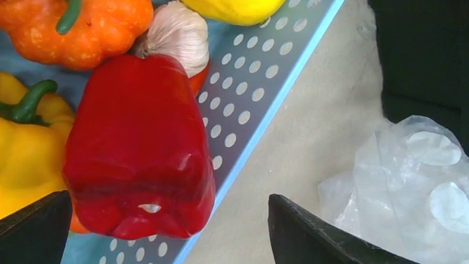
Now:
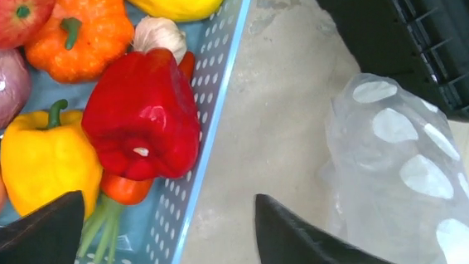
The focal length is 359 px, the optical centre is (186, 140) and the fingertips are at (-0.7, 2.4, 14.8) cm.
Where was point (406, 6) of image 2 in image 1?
out of view
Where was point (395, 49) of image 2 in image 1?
[450, 83]
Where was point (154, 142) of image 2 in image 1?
[175, 195]
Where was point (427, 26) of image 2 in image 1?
out of view
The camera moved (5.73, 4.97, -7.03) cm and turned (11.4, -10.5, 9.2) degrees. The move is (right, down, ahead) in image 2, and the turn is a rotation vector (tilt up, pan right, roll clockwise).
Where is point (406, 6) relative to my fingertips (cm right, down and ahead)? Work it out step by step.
Same point in image 1: out of view, so can't triangulate
Estimated depth ≈ 25.6 cm
Right of the camera ≈ 15.9 cm
Down from the camera ≈ -9.7 cm
From the fingertips = (right, down, depth) − fingertips = (15.9, -9.7, 25.6) − (-0.7, 2.4, 14.8) = (16.6, -12.1, 10.8) cm
Between the fingers? no
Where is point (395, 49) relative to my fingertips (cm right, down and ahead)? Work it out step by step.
Same point in image 1: (450, 83)
Lens distortion: small
Without the rotation = (450, 83) rotated by (-11.4, 10.5, -9.2) degrees = (550, 98)
Shift in x = 550 − 395 = 155 px
Pixels from centre = 550 − 186 = 364 px
Depth = (focal length × move right − pixels from centre × move ahead) ÷ shift = (359 × 5.73 − 364 × (-7.03)) ÷ 155 = (2057.07 − (-2558.92)) ÷ 155 = 4615.99 ÷ 155 = 29.8 cm
Right of the camera ≈ 17.6 cm
Down from the camera ≈ -7.6 cm
From the fingertips = (right, down, depth) − fingertips = (17.6, -7.6, 29.8) − (-0.7, 2.4, 14.8) = (18.3, -10.0, 15.0) cm
Between the fingers? no
